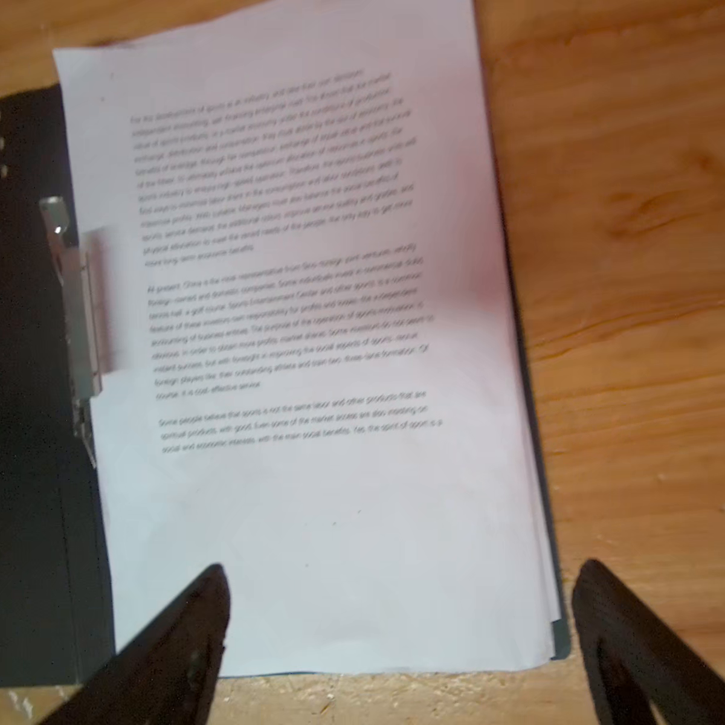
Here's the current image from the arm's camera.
> After rotating the image 360 degrees, does the metal clip appear to the left of the printed page?
A) yes
B) no
A)
> Stitching this image onto the right end of a panorama, would the metal clip sit nearer the stitch line than the far edge?
A) no
B) yes
B)
> If the gripper and the printed page were listed in the camera's left-to-right order, would the printed page come first?
A) no
B) yes
B)
